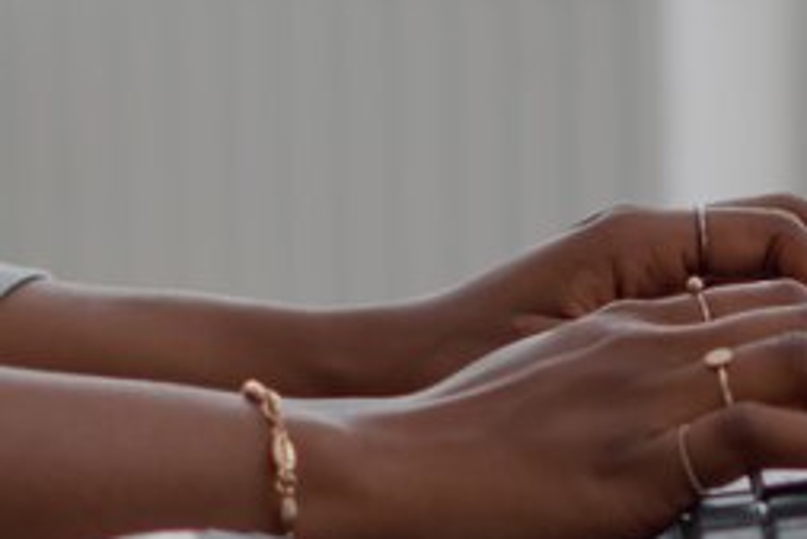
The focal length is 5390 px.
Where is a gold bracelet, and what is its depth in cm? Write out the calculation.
Pixel: (279, 454)
Opposite edges: (263, 384), (295, 537)
Apparent size = √((295 − 263)² + (537 − 384)²) = 156 px
Real size ≈ 4.6 cm
Distance from the camera = focal length × real size / apparent size = 5390 × 4.6 / 156 = 158.9 cm
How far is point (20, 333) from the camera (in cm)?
181.3
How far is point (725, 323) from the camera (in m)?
1.598
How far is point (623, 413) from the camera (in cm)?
157.8
